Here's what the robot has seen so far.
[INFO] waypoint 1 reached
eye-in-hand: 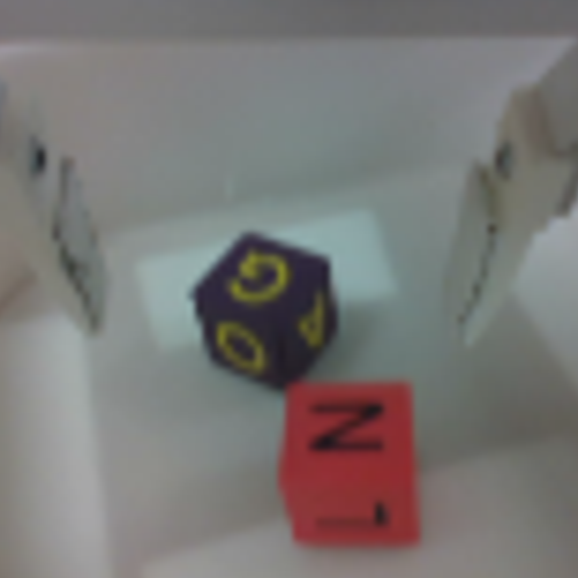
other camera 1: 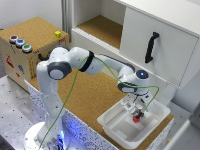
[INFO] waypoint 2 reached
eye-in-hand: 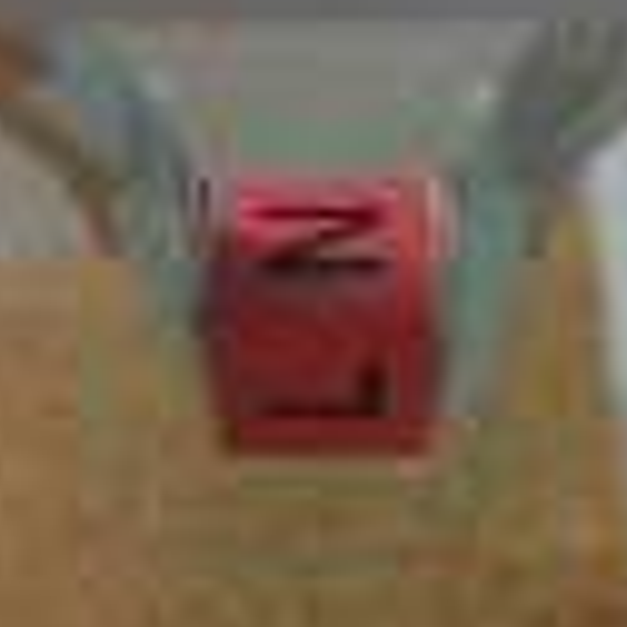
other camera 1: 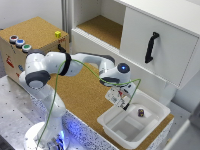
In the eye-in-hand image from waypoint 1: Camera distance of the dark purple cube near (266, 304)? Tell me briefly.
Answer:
Measured from the camera, the dark purple cube near (266, 304) is 9.1 inches away.
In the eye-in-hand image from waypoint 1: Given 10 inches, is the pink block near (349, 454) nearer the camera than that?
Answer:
Yes.
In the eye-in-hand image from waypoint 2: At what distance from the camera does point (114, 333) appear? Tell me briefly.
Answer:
The distance from the camera to point (114, 333) is 14.6 inches.
